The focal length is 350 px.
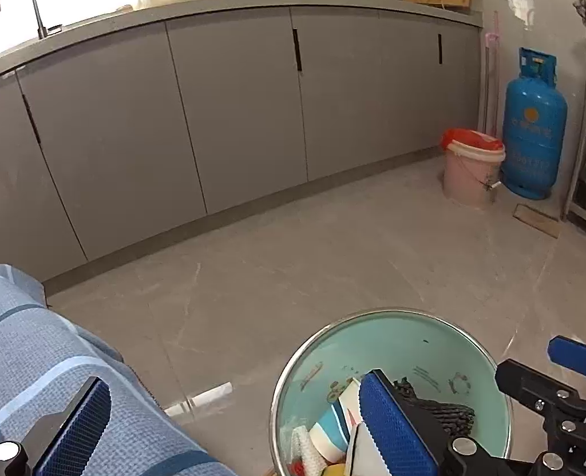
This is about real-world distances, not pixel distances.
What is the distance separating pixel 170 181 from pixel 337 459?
3.014 ft

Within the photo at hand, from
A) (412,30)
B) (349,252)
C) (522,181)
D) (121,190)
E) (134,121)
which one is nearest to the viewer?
(134,121)

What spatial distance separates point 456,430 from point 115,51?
104.0cm

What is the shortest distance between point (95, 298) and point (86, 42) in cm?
76.2

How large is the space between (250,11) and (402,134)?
2.810ft

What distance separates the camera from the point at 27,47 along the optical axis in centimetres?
60.7

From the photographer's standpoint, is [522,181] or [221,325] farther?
[522,181]

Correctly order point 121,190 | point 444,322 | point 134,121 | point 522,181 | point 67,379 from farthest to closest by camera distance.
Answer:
point 522,181
point 121,190
point 134,121
point 444,322
point 67,379

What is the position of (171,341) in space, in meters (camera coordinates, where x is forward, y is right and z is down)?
(0.816, -0.298, 0.257)

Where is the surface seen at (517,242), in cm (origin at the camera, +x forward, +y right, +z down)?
(110.6, 82.4, -1.1)

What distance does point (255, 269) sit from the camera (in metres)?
1.03

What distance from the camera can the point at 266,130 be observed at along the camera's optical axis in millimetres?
1129

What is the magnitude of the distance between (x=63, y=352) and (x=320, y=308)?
0.74 meters

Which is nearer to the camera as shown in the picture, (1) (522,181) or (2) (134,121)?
(2) (134,121)

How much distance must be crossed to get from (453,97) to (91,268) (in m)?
1.78

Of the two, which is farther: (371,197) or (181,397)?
(371,197)

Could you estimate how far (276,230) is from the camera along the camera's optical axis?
1.20 metres

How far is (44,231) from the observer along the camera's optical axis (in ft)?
2.81

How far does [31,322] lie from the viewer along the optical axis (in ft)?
0.70

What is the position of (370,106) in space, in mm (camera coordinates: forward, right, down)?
(1318, 319, -521)

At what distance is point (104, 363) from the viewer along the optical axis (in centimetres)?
20.2

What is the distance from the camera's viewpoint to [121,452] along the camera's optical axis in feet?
0.44

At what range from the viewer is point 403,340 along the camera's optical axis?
34.4cm
